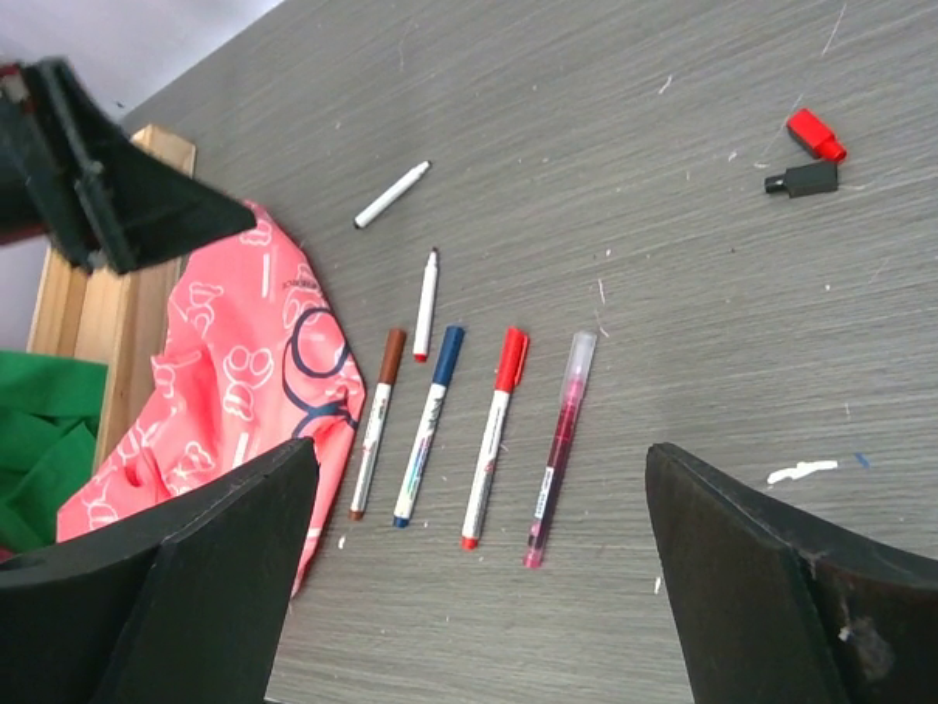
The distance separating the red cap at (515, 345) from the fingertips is 242 millimeters.
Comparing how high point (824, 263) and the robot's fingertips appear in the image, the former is higher.
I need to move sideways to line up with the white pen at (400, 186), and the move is 68 millimeters left.
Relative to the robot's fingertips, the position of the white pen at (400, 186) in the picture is higher.
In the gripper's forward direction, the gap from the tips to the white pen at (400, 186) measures 349 millimeters.
